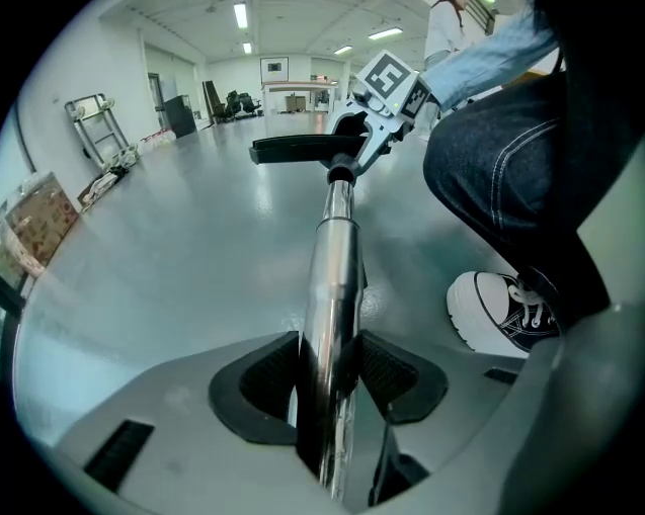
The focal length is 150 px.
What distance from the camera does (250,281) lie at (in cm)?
17.5

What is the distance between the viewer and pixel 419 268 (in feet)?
0.672

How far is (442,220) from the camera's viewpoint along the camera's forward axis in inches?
10.74

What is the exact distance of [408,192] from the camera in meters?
0.313

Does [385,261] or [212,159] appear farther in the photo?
[212,159]

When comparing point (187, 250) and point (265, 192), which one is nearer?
point (187, 250)

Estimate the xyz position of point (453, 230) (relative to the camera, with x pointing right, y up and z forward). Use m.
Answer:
(0.272, 0.057, 0.259)

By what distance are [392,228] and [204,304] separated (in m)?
0.298

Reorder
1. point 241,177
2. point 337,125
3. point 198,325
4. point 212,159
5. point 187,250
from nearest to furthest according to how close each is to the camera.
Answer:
point 198,325
point 187,250
point 337,125
point 241,177
point 212,159

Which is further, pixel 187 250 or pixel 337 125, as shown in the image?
pixel 337 125

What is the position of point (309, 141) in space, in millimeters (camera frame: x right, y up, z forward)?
(-20, 171, 193)

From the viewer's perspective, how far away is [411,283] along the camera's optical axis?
19.1 centimetres

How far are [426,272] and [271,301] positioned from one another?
21.7cm

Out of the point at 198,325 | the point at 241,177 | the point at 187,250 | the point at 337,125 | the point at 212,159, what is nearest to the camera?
the point at 198,325

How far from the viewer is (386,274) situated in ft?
0.647

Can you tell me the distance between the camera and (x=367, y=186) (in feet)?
1.024

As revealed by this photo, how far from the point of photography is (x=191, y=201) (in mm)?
263

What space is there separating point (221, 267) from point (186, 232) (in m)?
0.122

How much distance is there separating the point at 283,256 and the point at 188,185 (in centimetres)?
37.3

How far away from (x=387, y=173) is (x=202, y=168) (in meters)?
0.562

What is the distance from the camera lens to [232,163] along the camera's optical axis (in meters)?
0.383

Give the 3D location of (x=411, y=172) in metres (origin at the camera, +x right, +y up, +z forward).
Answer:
(0.265, 0.255, 0.384)

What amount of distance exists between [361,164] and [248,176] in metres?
0.260
